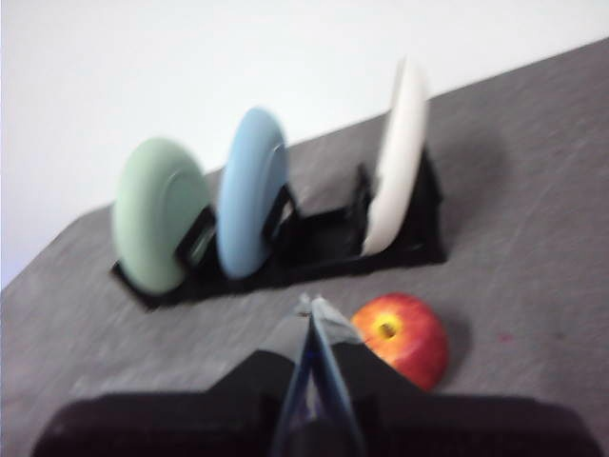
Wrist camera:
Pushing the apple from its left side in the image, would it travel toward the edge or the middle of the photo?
the edge
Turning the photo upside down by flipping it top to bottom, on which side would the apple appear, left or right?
right
